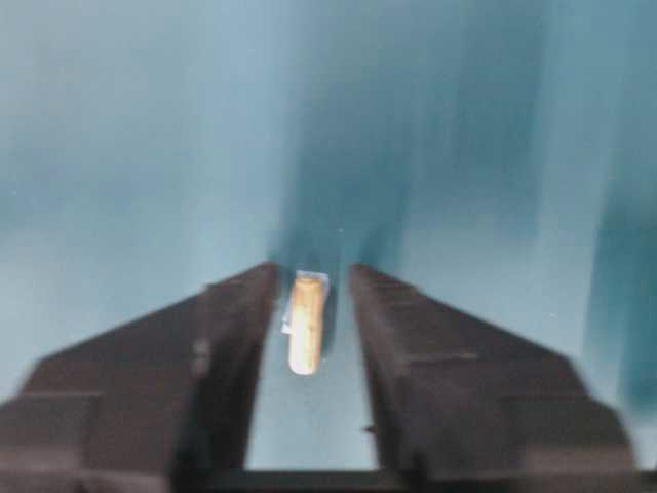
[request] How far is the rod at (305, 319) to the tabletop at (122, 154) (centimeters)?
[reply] Straight line: 7 cm.
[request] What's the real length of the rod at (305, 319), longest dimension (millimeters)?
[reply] Estimated 27 mm.
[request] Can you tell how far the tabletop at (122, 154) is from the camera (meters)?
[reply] Somewhere near 0.18 m.
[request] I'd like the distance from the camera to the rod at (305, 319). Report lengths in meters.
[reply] It's roughly 0.18 m from the lens.
